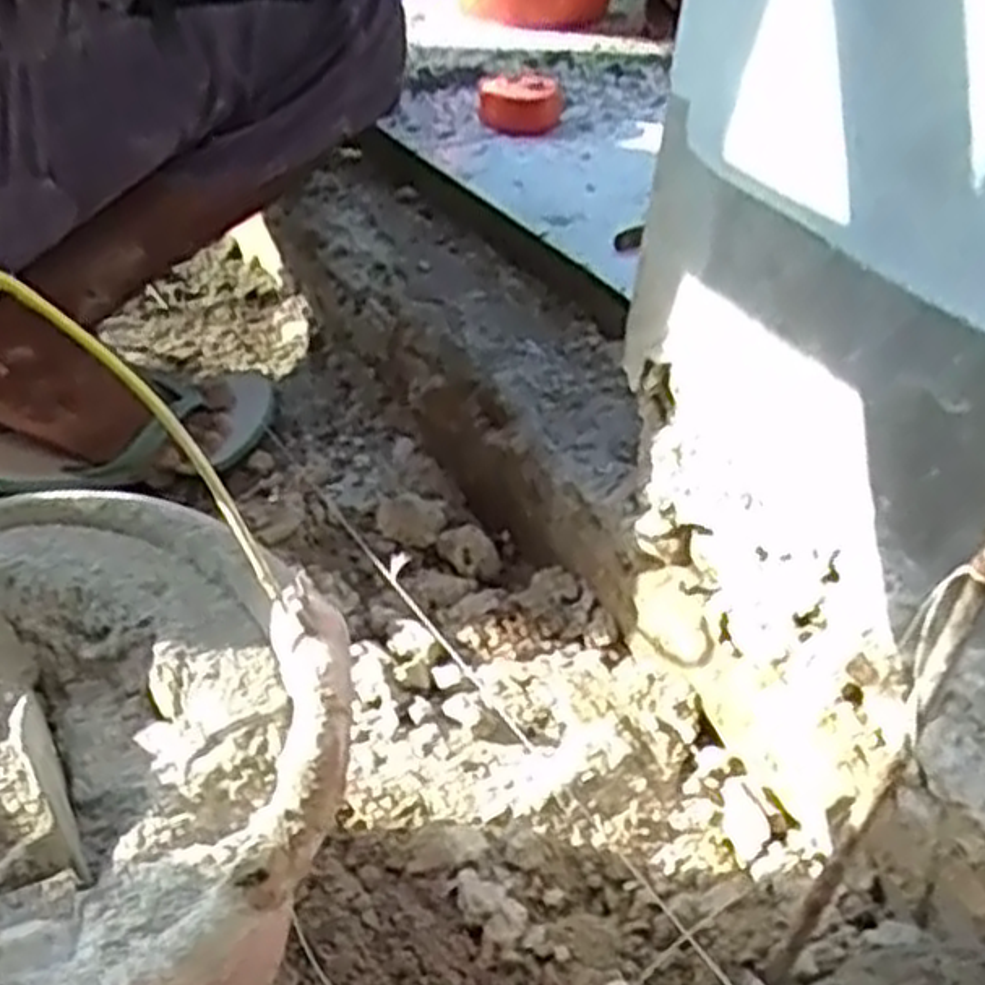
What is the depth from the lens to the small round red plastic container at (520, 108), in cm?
114.5
